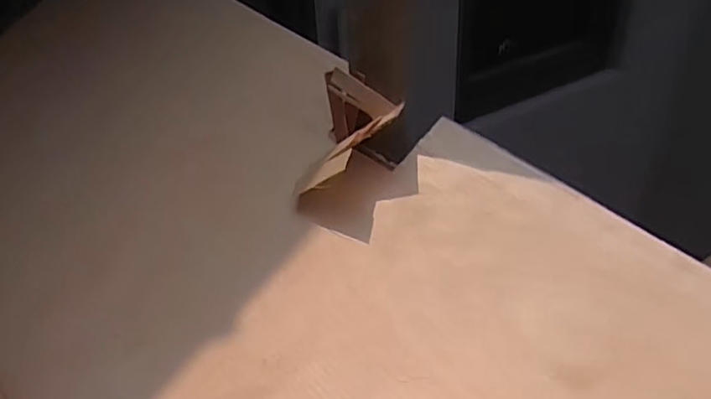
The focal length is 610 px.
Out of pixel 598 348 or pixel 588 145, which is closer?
pixel 598 348

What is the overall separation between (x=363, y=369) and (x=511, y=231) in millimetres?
160

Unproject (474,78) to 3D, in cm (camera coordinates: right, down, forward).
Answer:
(32.7, -33.4, 168.4)

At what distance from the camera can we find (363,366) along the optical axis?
0.477 metres

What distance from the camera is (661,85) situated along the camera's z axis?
5.955ft

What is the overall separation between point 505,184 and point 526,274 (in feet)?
0.273

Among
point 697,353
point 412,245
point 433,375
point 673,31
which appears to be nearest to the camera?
point 697,353

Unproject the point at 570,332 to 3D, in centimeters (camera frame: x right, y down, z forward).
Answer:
(15.3, 9.5, 43.5)

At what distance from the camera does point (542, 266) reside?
46.5 centimetres

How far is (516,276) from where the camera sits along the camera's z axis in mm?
469

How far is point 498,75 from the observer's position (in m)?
1.724

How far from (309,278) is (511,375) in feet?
0.615

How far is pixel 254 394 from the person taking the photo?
48.7 cm

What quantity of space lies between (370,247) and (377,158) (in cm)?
9.3

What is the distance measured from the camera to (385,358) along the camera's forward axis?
47.6 cm

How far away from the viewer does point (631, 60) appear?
1811mm

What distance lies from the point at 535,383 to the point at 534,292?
6.7 centimetres

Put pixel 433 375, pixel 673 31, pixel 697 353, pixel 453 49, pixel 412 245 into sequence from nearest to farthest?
pixel 697 353, pixel 433 375, pixel 412 245, pixel 453 49, pixel 673 31

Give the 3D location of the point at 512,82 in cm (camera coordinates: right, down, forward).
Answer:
(45.5, -33.8, 176.6)

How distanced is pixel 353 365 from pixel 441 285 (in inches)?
3.72

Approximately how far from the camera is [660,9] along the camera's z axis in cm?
172.7

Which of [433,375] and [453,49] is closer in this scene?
[433,375]

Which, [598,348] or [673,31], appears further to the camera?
[673,31]
